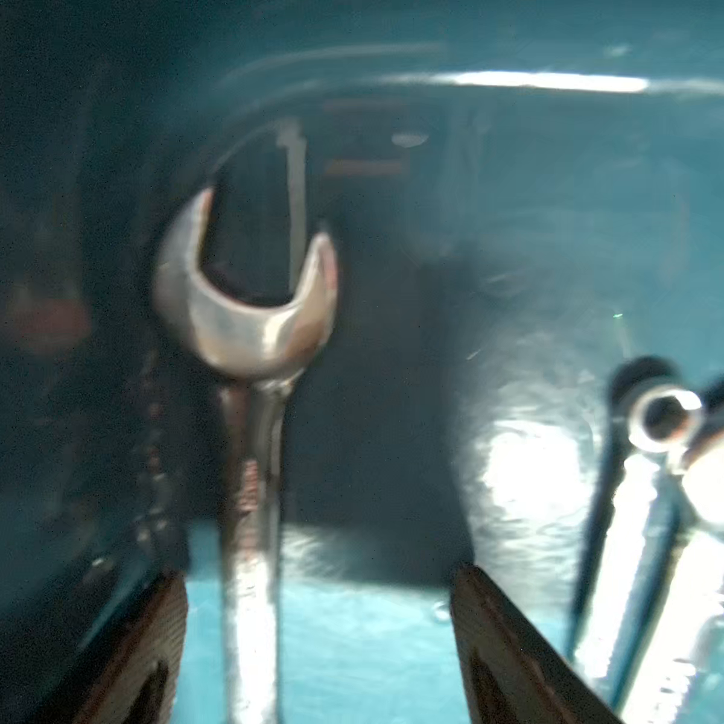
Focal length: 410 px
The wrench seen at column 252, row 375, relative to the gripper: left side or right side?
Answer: left
